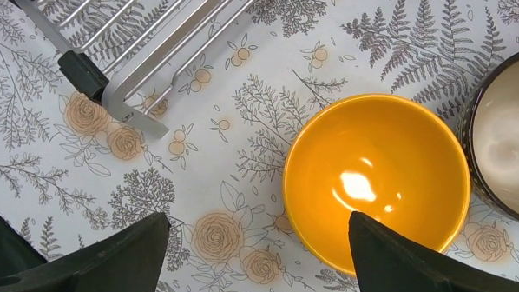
How big is the sideways gap from the hand to the yellow-orange bowl seen at <377, 182>, and which way? Tell me briefly. Looks like 8.6 centimeters to the right.
Say whether the dark brown bowl seen at <512, 138> is less than 40 centimeters from the pincer tips. Write 1 for yes and 0 for no. 1
Give the along-axis distance from the fingertip plane to the yellow-orange bowl seen at <377, 182>. Tell me briefly. 7.5 centimeters ahead.
